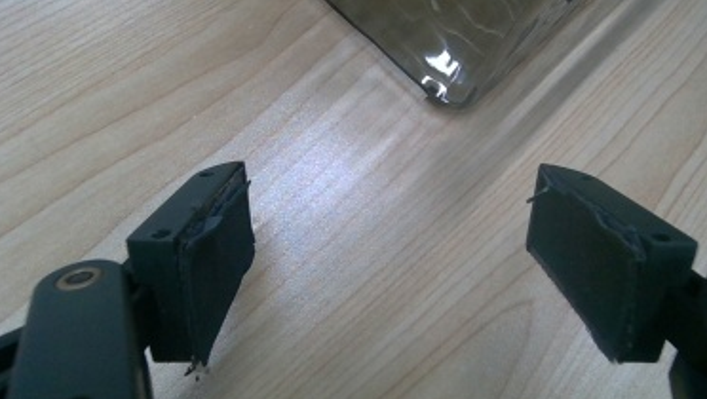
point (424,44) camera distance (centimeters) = 13.1
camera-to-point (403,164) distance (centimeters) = 13.4
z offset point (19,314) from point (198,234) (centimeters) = 3.0
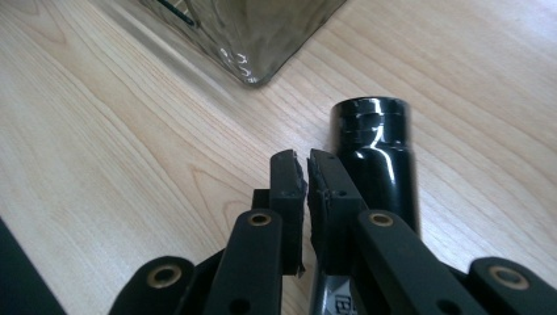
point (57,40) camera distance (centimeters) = 20.5
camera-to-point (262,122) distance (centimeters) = 17.0
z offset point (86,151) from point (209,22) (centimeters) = 3.9
